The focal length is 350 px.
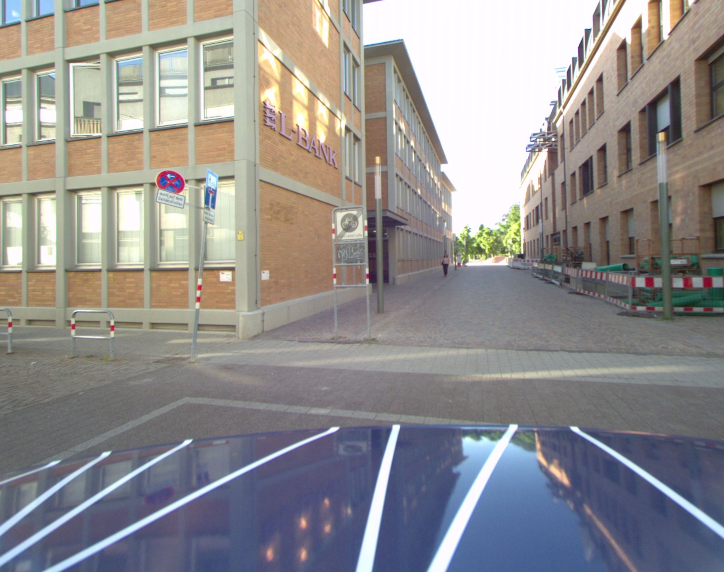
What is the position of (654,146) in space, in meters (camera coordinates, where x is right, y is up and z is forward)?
(11.07, 5.21, 11.55)

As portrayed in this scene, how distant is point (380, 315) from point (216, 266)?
4382mm

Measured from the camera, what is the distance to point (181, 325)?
8.15 meters

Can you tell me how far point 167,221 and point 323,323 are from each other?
4395 millimetres

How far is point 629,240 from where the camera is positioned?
47.8ft

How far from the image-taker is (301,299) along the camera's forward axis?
390 inches

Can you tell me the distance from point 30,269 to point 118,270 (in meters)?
2.87

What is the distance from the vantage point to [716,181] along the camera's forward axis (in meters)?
8.24

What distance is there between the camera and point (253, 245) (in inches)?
304

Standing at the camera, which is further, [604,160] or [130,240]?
[604,160]

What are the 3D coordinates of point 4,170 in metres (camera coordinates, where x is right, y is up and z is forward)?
(-9.17, 3.06, 9.75)

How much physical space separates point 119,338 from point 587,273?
14363 millimetres

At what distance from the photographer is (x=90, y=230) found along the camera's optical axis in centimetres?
917

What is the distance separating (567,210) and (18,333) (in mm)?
28151

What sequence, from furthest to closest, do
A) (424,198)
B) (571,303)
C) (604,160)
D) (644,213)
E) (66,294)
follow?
1. (424,198)
2. (604,160)
3. (644,213)
4. (571,303)
5. (66,294)

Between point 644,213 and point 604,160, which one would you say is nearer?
point 644,213

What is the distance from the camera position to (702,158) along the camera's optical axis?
8.75 m

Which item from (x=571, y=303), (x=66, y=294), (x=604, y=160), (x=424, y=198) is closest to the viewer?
(x=66, y=294)

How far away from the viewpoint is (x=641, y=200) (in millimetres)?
12597

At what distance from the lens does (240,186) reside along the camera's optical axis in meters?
7.35

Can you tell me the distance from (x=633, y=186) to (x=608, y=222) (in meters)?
4.27

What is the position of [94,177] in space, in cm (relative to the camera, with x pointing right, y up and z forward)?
(-632, 264, 877)

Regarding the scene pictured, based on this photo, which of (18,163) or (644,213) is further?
(644,213)
